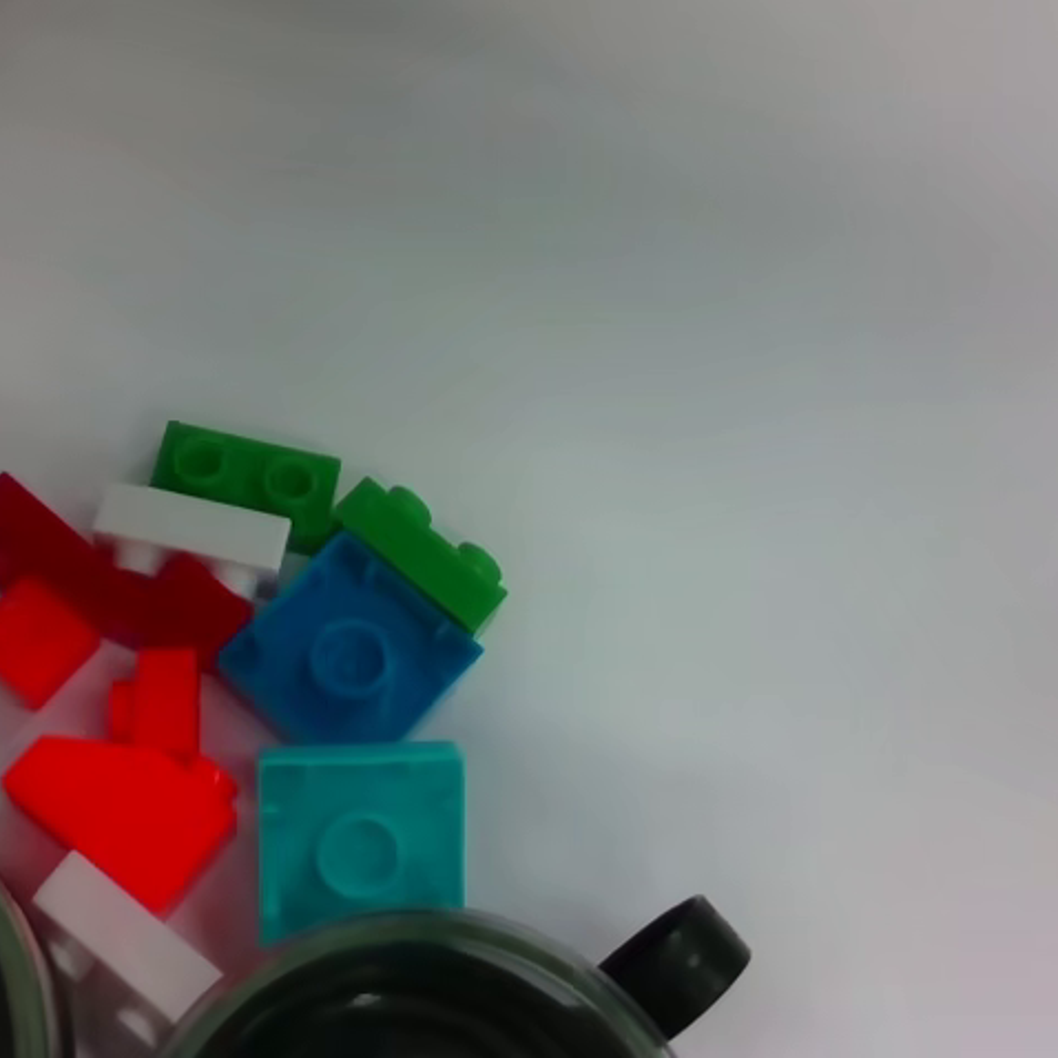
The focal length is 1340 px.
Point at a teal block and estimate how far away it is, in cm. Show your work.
Location: (364, 837)
Edges: (257, 847), (465, 836)
Size in the image = sqrt((465 - 257)^2 + (847 - 836)^2) = 208 px
Physical size ≈ 3.2 cm
Distance from the camera = focal length * physical size / size in the image = 1340 * 3.2 / 208 = 20.6 cm
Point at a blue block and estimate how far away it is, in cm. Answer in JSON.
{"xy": [350, 642], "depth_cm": 22.4}
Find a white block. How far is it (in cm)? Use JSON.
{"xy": [189, 530], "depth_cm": 22.3}
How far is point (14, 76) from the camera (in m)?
0.268
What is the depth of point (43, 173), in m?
0.260
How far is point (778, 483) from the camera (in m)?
0.251
